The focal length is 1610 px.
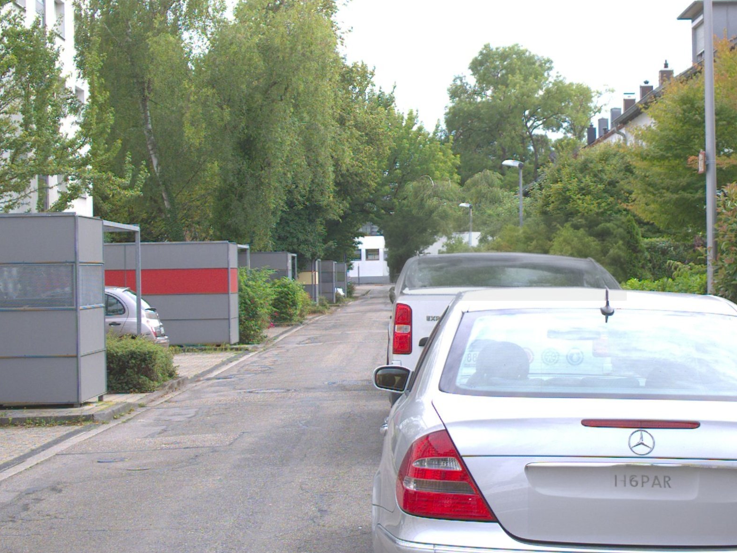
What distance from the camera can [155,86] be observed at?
50762mm

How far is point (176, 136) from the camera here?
50.2 meters

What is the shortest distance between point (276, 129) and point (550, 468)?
44502 mm

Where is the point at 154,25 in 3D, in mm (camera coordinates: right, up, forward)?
(-6534, 7618, 49437)

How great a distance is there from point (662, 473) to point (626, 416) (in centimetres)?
26

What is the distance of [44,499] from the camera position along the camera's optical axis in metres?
11.7

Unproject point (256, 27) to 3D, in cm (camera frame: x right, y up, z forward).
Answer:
(-329, 722, 4720)

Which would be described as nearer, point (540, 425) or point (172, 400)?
point (540, 425)

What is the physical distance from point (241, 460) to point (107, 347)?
21.7 ft

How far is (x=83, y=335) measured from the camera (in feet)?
62.2

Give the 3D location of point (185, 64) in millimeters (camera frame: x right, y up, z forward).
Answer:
(-5435, 6260, 48138)

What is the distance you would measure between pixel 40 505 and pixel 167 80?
40284mm

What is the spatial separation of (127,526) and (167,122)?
4159 centimetres

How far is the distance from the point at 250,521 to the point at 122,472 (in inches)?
125

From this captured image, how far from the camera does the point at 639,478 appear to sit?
520 cm

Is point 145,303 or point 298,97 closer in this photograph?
point 145,303

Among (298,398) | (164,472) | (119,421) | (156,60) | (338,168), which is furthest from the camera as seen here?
(338,168)

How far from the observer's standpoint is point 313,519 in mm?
10086

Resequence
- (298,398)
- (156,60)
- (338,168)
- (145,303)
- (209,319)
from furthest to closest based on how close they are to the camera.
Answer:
(338,168), (156,60), (209,319), (145,303), (298,398)

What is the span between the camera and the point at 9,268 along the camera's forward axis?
18984mm

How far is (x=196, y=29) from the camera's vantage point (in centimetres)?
5087

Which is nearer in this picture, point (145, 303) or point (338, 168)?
point (145, 303)

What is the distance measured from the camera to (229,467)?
43.0 feet
